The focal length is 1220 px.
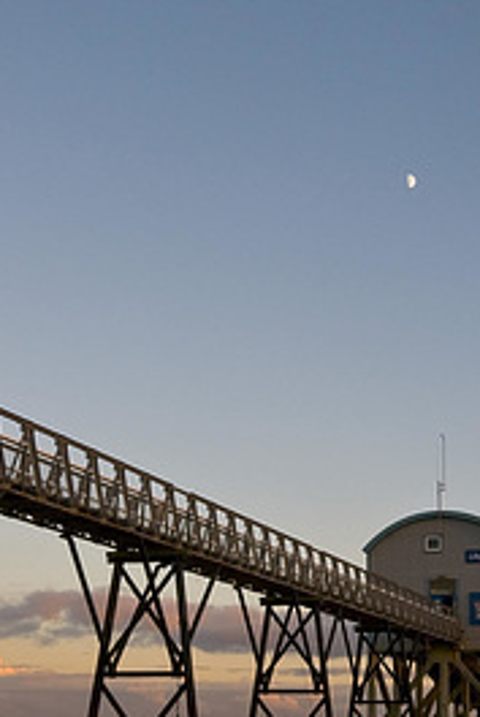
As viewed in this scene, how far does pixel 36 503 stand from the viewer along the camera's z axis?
25172mm

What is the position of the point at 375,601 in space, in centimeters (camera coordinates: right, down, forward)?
(460, 825, 4107)

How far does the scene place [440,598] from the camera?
1959 inches

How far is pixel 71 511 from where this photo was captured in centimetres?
2611

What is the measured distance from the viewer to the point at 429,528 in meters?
50.1

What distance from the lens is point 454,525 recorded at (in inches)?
1961

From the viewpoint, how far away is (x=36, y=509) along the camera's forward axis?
84.7 ft

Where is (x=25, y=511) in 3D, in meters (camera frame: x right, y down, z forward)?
(-4.47, 3.25, 25.84)

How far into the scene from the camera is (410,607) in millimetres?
44891

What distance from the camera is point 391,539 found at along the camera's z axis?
166 feet

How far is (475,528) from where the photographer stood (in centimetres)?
4943

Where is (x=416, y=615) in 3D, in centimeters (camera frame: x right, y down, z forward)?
(656, 957, 4506)
